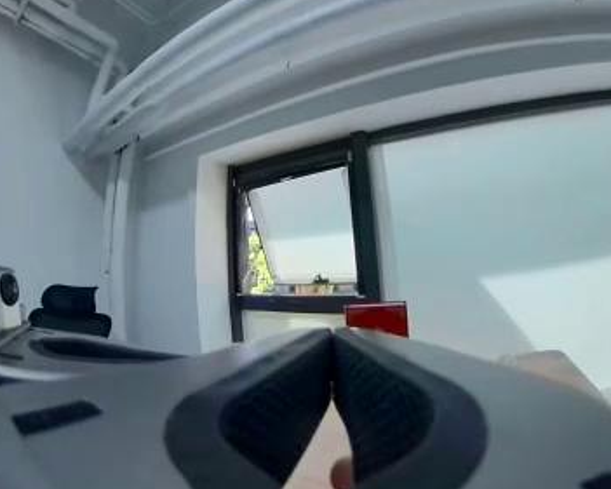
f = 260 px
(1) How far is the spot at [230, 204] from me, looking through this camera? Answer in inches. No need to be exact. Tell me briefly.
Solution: Along the camera's viewing axis, the spot at [230, 204] is 67 in out.
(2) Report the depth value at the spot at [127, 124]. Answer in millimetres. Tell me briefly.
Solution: The spot at [127, 124] is at a depth of 1379 mm.
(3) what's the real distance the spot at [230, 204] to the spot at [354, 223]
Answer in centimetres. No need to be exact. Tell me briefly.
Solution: From the spot at [230, 204] to the spot at [354, 223] it is 86 cm.
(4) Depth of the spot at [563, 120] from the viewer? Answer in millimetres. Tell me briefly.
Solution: From the lens, the spot at [563, 120] is about 847 mm away.
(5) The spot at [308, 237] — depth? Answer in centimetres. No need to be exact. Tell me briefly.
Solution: The depth of the spot at [308, 237] is 163 cm.
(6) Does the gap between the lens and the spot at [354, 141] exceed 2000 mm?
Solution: no
